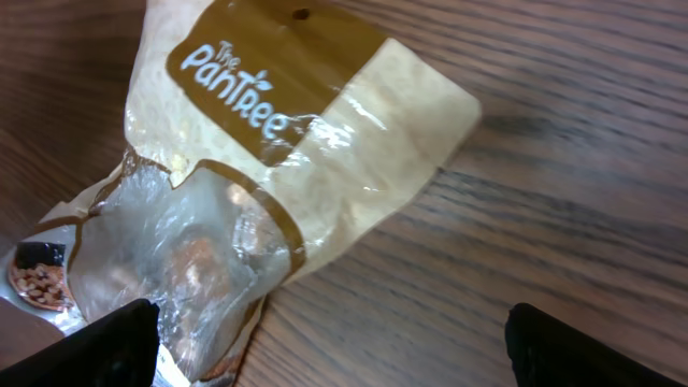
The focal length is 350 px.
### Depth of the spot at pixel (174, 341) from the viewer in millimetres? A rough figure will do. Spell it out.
One hundred fifty-seven millimetres

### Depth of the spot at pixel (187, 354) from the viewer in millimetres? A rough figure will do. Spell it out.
One hundred fifty-four millimetres

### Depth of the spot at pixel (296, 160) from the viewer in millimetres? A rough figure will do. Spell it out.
One hundred twenty-six millimetres

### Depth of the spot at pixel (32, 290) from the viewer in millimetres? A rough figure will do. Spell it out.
One hundred ninety-one millimetres

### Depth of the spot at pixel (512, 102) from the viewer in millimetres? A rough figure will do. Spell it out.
One hundred twenty-two millimetres

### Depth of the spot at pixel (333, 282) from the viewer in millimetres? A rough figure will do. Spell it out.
One hundred fifty-four millimetres

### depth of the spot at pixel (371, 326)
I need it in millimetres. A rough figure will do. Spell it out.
One hundred forty-nine millimetres

